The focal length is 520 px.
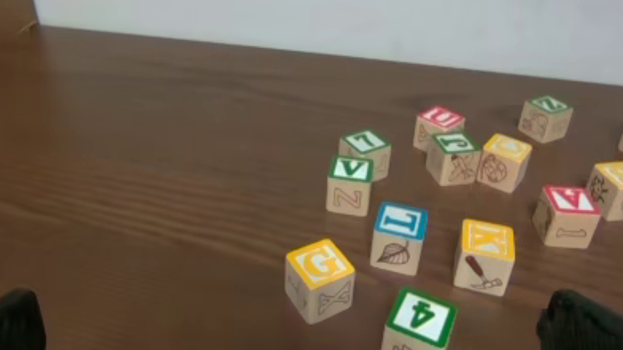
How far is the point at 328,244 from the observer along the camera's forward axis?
1.022ft

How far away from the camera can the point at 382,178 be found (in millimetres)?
417

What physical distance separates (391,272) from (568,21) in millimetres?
382

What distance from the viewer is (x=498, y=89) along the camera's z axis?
55.5 cm

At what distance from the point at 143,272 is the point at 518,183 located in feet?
0.945

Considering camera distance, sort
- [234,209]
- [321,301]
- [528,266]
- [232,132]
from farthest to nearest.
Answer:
[232,132]
[234,209]
[528,266]
[321,301]

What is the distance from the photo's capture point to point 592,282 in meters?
0.335

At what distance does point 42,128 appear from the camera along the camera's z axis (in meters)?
0.464

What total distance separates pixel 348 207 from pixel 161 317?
0.149 meters

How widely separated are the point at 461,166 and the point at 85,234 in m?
0.280

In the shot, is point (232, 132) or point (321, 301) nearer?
point (321, 301)

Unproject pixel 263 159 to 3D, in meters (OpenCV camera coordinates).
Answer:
(-0.041, -0.013, 0.434)

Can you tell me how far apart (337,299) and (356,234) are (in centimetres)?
7.2

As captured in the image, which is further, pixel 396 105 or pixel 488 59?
pixel 488 59

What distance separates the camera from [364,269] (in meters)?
0.337

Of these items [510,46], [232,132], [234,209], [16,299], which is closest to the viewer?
[16,299]

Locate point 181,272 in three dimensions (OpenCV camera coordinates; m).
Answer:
(-0.082, 0.061, 0.328)

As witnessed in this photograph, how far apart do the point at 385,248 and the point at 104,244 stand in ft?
0.611

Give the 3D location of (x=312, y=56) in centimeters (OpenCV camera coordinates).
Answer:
(0.0, -14.3, 61.7)

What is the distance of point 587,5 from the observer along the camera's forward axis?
53.7 cm

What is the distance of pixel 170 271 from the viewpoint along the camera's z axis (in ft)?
1.080

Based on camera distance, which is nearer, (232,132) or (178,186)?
(178,186)

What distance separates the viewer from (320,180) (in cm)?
41.3
